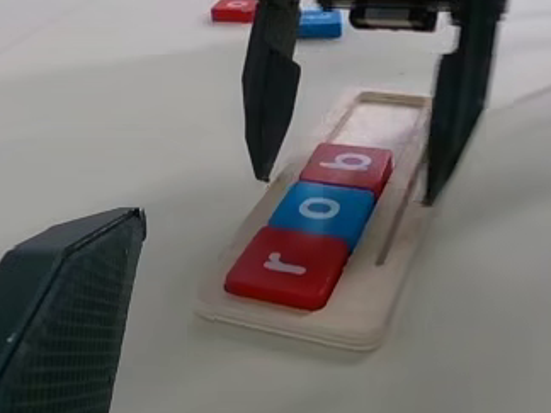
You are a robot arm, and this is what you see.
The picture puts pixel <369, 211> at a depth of 0.215 m.
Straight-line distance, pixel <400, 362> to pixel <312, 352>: 0.025 m.
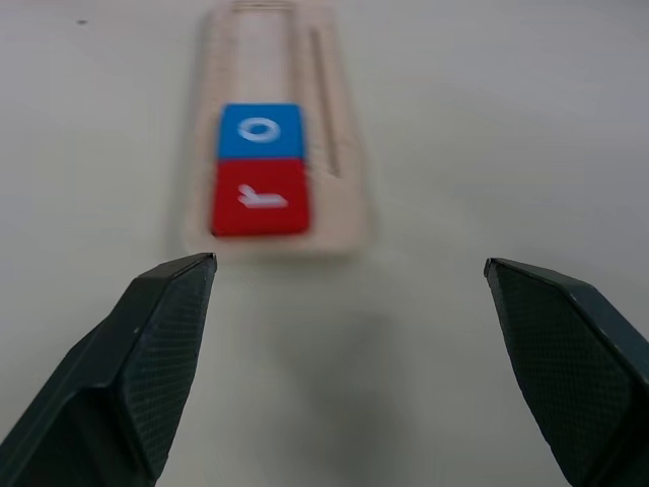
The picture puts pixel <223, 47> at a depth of 0.196 m.
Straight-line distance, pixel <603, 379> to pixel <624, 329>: 0.009 m.
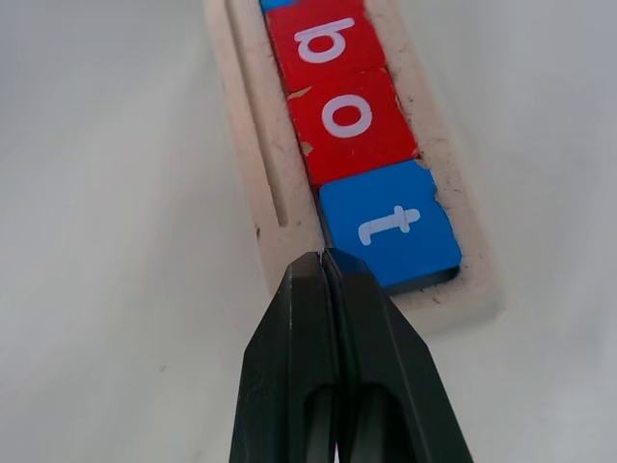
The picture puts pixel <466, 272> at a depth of 0.095 m.
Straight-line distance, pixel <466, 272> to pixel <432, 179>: 0.025 m.
